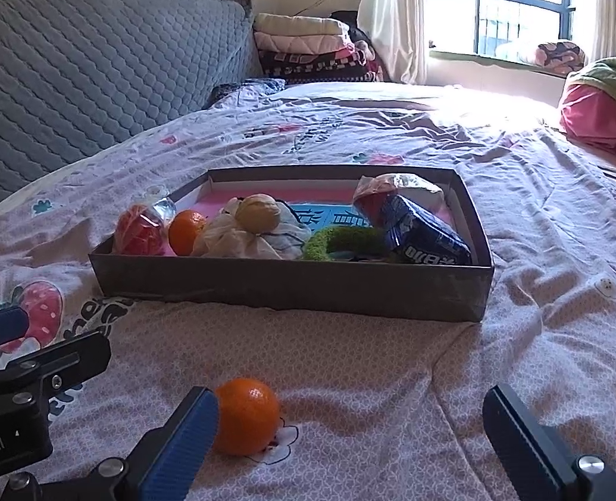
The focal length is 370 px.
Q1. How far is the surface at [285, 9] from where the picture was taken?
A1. around 242.9 cm

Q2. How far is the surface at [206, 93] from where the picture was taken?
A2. around 135.4 cm

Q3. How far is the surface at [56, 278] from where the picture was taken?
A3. around 28.9 cm

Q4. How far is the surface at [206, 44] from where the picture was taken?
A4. around 133.6 cm

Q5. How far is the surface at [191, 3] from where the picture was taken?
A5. around 123.6 cm

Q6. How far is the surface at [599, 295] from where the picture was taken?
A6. around 20.9 cm

